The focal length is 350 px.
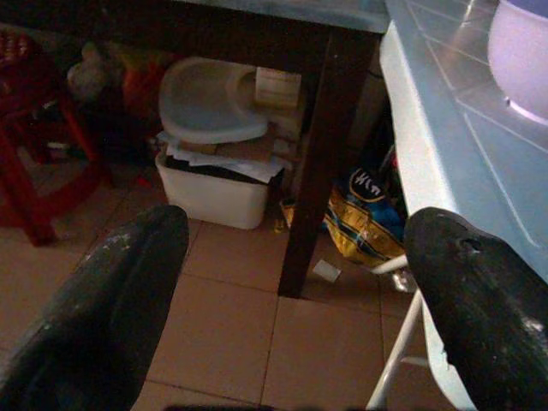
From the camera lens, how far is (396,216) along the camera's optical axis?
88.9cm

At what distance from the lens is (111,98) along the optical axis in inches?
42.30

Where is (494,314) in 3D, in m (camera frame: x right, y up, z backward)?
(0.041, -0.020, -0.065)

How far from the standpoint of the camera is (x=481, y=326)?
2.66 inches

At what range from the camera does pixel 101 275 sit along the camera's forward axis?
0.209ft

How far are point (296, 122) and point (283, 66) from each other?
55.5 centimetres

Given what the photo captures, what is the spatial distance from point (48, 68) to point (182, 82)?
1.155 ft

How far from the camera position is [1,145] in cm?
77.8

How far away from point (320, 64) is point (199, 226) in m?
0.696

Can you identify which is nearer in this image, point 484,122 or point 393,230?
point 484,122

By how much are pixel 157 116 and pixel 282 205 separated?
0.478 metres

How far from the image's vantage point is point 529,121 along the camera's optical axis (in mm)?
268

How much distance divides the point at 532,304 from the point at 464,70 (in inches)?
13.07

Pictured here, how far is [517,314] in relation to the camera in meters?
0.061

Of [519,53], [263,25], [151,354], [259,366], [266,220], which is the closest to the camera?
[151,354]

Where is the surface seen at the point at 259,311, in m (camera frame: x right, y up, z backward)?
(-0.042, -0.265, -0.884)

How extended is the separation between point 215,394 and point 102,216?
1.989 feet

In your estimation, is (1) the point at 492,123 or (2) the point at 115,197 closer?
(1) the point at 492,123

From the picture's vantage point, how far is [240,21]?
42.8cm

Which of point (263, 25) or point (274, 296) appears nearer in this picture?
point (263, 25)

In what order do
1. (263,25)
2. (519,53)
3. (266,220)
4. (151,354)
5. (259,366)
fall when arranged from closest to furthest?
(151,354)
(519,53)
(263,25)
(259,366)
(266,220)

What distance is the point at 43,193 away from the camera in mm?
1047

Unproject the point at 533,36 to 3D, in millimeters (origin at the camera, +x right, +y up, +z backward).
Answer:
(161, 107, -217)
